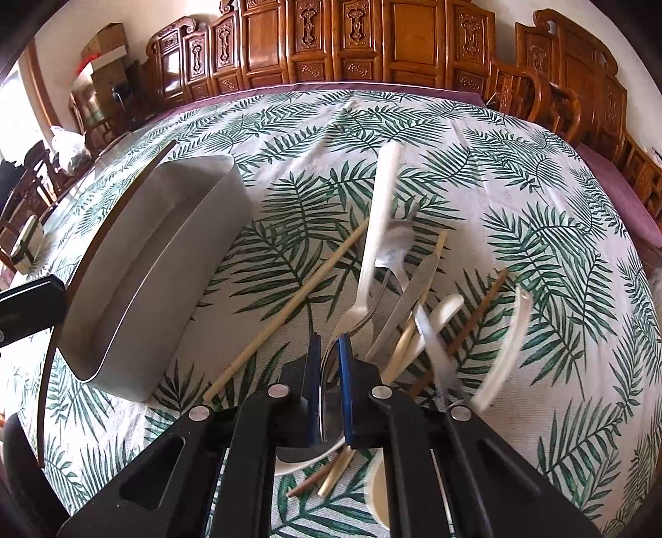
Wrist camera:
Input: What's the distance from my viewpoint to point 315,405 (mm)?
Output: Depth: 77 millimeters.
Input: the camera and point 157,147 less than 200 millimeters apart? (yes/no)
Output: no
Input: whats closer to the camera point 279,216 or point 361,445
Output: That would be point 361,445.
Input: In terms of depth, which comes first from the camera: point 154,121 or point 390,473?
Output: Point 390,473 is closer.
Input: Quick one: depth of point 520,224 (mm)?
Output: Roughly 188 millimeters from the viewpoint.
